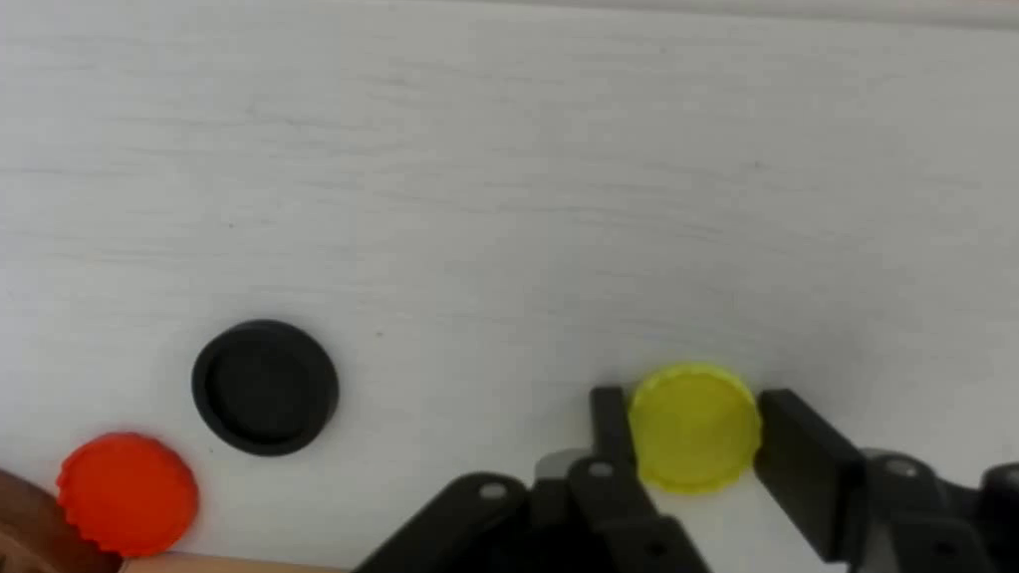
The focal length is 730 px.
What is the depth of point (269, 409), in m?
0.171
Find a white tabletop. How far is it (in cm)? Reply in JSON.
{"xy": [525, 181], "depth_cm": 15.7}
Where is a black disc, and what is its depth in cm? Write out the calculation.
Position in the image: (264, 387)
Edge pixels: (216, 337), (316, 437)
Apparent span = sqrt((316 - 216)**2 + (437 - 337)**2) = 141 px
Actual span ~ 3.2 cm
Depth = focal length * actual span / apparent span = 730 * 3.2 / 141 = 16.6 cm
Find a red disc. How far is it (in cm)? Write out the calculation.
Position in the image: (127, 492)
Edge pixels: (81, 446), (176, 542)
Apparent span = sqrt((176 - 81)**2 + (542 - 446)**2) = 135 px
Actual span ~ 3.2 cm
Depth = focal length * actual span / apparent span = 730 * 3.2 / 135 = 17.3 cm
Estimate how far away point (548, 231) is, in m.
0.160
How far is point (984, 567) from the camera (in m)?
0.093
